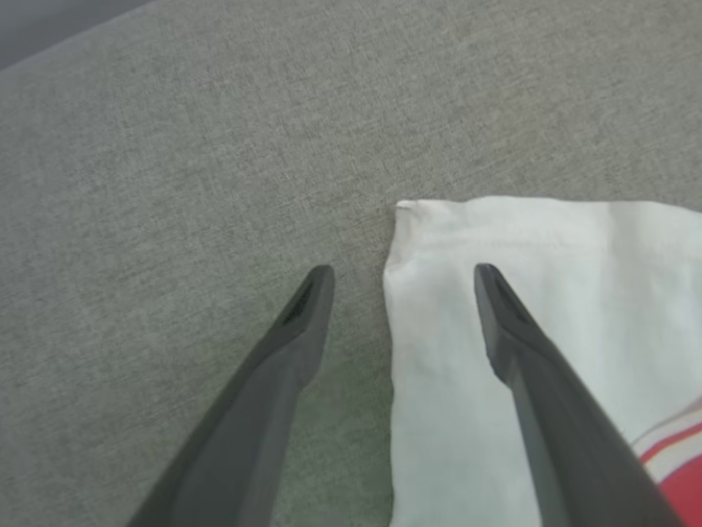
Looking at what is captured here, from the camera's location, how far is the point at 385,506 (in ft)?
0.389

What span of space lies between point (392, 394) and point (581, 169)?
103mm

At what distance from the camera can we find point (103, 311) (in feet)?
0.414

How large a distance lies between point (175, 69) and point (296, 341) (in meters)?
0.115

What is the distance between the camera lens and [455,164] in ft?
0.397

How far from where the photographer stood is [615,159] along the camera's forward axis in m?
0.117

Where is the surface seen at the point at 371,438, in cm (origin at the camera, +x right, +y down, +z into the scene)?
(0.7, 5.7, 11.9)

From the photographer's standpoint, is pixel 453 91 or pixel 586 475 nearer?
pixel 586 475

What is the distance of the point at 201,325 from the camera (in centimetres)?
12.4

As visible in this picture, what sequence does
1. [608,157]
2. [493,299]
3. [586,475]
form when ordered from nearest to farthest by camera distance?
[586,475] < [493,299] < [608,157]

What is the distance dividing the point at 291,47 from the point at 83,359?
0.425ft

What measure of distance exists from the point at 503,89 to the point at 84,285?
161mm

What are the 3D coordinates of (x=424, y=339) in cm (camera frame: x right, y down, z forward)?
(2.4, 2.5, 11.6)

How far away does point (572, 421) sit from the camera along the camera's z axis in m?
0.057

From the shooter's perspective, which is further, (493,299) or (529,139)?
(529,139)

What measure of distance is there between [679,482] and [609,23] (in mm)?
173

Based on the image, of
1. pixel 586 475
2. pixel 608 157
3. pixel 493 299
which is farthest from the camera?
pixel 608 157

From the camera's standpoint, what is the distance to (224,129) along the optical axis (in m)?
0.129

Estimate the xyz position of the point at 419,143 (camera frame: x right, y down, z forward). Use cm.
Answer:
(2.4, -4.3, 12.3)

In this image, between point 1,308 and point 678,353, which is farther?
point 1,308

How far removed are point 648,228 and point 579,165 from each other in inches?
1.23

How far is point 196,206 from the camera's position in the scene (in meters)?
0.127

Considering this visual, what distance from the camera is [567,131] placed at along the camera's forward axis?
119 millimetres
